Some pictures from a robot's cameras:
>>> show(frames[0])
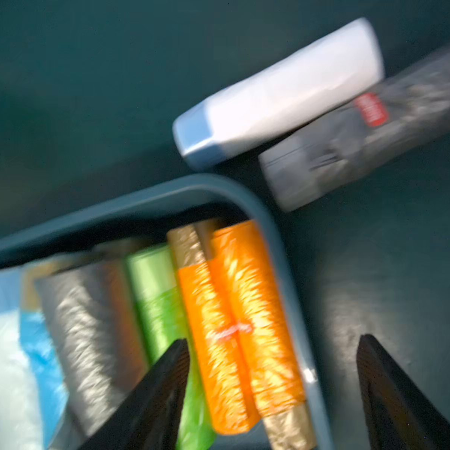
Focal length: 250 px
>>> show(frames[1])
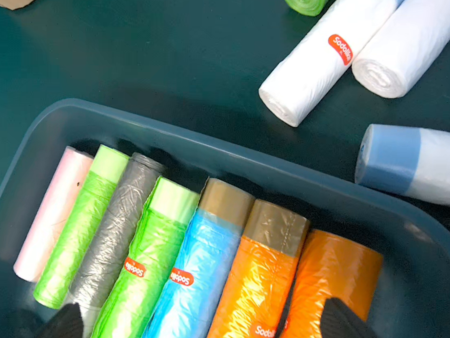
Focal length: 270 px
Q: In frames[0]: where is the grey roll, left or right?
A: right
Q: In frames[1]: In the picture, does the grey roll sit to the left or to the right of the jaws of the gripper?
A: left
